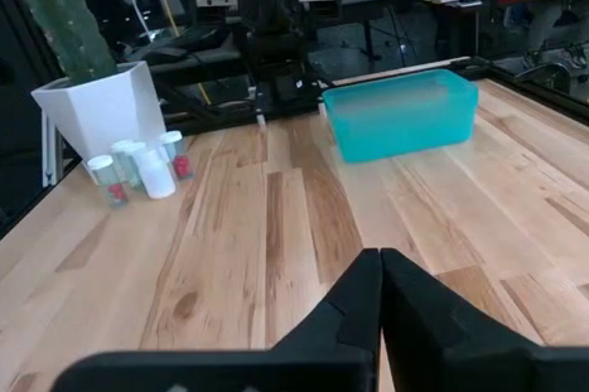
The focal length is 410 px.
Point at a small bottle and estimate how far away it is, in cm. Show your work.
Position in the image: (100, 164)
Edges: (97, 156), (121, 205)
Apparent size = √((121 - 97)² + (205 - 156)²) = 55 px
Actual size ≈ 6.3 cm
Distance from the camera = focal length × actual size / apparent size = 410 × 6.3 / 55 = 47.0 cm
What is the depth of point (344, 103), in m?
0.579
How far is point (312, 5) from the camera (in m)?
0.540
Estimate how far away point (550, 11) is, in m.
2.597
